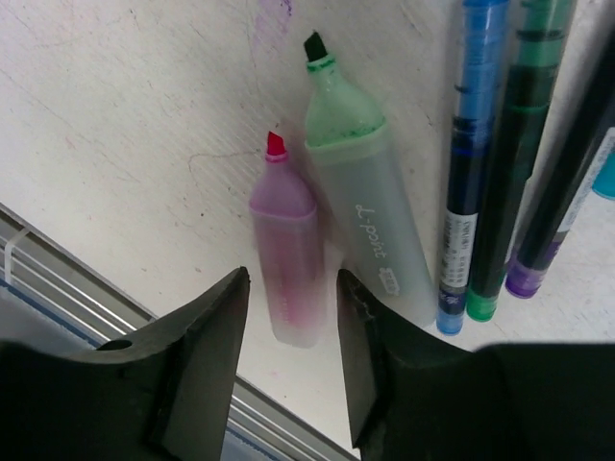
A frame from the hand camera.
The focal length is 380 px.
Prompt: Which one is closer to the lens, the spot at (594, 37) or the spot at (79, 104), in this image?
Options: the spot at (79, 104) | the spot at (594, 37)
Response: the spot at (594, 37)

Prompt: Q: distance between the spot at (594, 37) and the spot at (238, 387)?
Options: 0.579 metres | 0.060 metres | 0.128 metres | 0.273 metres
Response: 0.273 metres

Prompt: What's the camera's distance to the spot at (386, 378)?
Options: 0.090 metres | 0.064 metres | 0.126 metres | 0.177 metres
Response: 0.064 metres

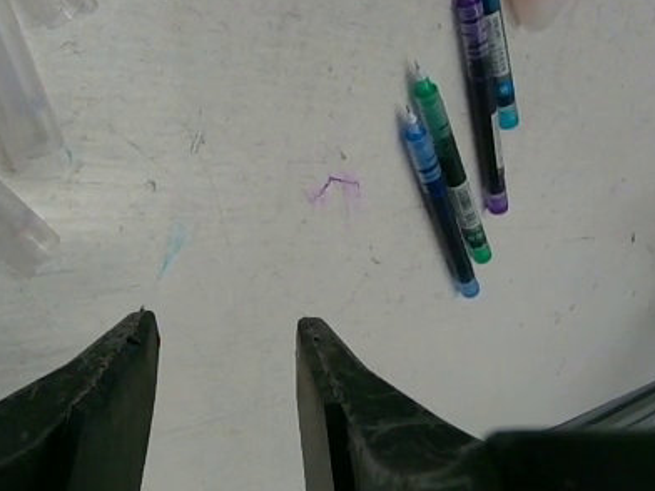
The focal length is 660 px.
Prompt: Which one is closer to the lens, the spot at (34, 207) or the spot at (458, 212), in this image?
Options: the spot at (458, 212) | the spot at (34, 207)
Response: the spot at (34, 207)

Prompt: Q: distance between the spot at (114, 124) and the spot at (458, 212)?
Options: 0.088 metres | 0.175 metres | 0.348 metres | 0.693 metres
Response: 0.175 metres

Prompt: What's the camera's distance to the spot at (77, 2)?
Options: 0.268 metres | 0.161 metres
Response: 0.161 metres

